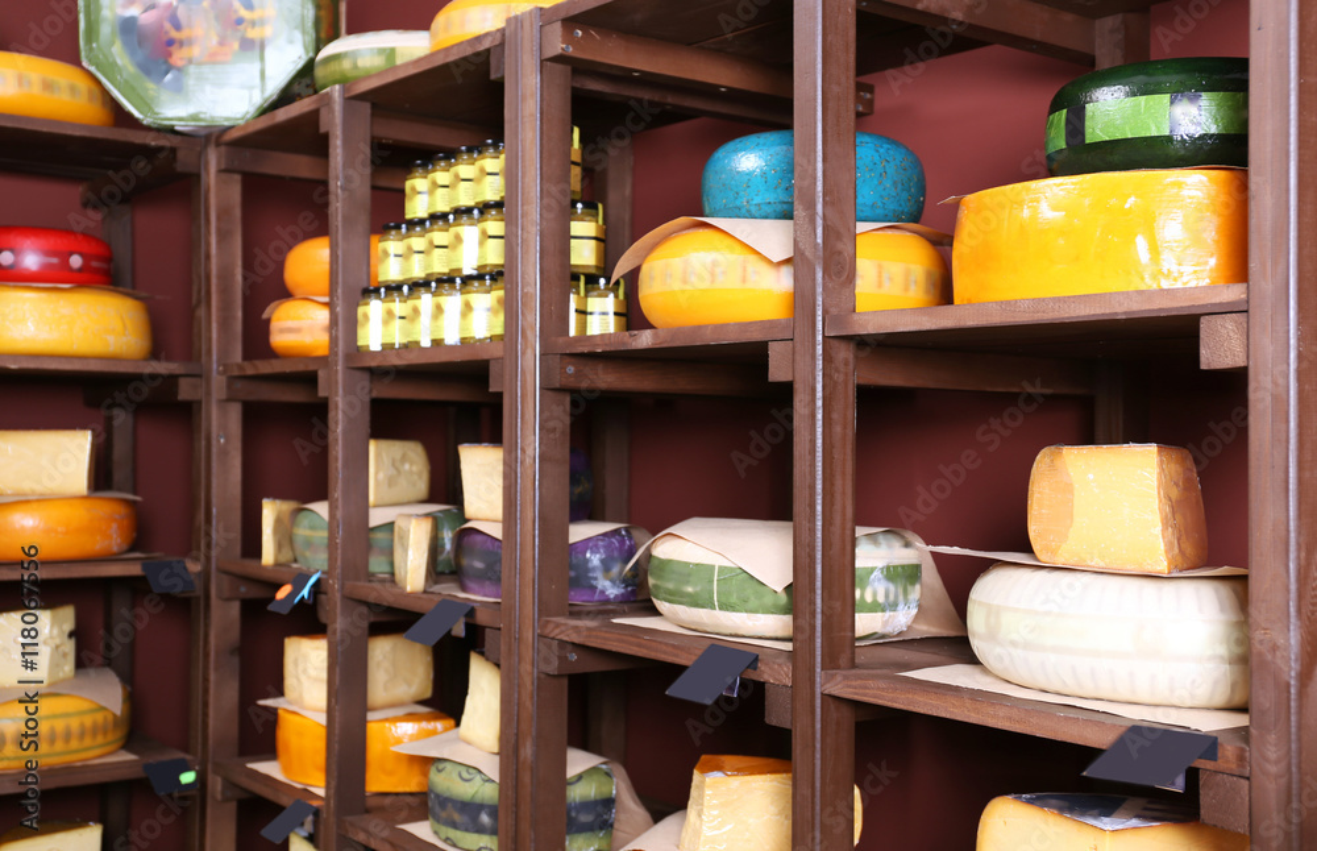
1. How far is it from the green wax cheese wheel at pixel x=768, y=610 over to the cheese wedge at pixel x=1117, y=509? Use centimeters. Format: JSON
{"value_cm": 46.4}
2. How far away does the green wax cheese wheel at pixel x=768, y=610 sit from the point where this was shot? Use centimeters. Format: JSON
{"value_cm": 227.7}
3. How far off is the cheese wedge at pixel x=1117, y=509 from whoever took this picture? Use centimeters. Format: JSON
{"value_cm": 197.7}
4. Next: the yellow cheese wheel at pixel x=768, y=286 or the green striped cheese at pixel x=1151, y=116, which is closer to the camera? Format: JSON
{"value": "green striped cheese"}
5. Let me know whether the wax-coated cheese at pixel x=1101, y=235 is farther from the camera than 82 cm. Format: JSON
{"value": true}
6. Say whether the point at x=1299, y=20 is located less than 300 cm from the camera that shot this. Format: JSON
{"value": true}
